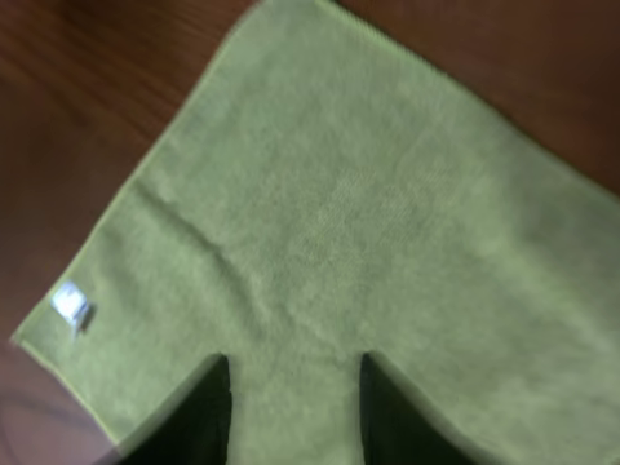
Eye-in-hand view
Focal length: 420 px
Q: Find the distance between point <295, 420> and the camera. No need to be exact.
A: 24 cm
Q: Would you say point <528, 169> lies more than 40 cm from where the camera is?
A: No
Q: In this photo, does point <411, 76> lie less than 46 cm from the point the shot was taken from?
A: Yes
